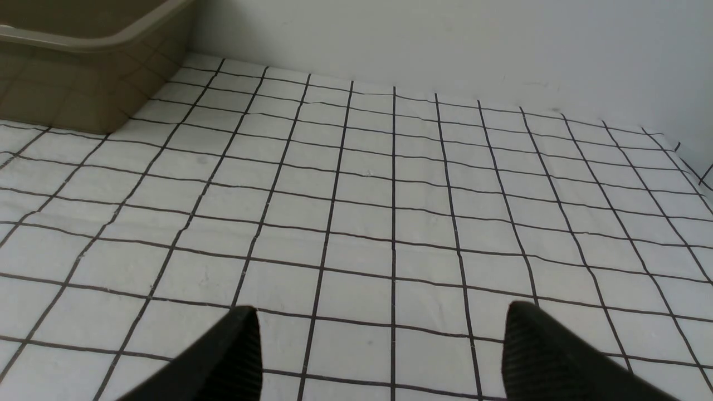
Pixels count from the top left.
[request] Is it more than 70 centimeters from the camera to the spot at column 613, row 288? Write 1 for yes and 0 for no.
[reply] 0
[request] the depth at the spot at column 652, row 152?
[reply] About 57.5 centimeters.
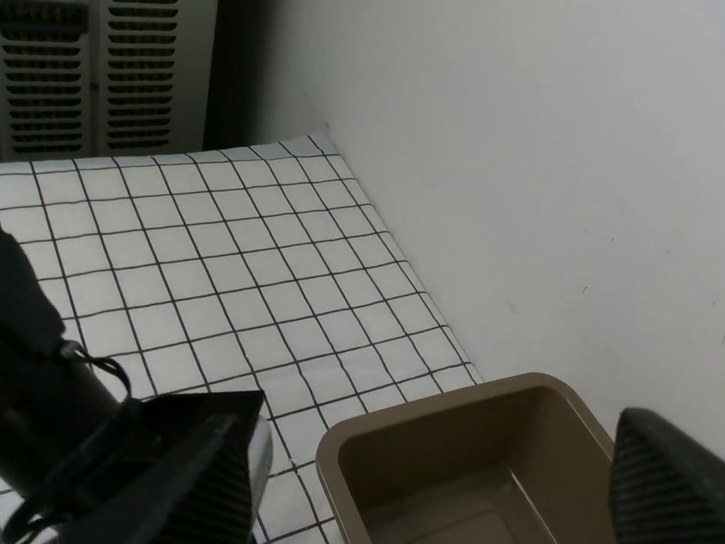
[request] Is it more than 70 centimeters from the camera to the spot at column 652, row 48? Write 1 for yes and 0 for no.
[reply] 0
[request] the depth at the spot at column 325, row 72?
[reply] About 88.4 centimeters.
